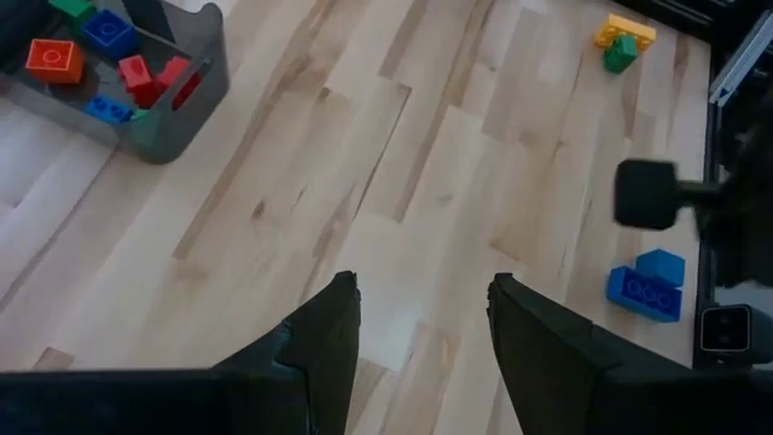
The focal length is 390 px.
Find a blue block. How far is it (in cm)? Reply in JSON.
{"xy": [640, 291], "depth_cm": 37.7}
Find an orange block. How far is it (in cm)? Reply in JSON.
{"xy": [54, 61], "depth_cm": 34.7}
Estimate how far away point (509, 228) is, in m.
0.398
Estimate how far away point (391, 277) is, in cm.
36.1
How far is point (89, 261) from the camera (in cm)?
32.2
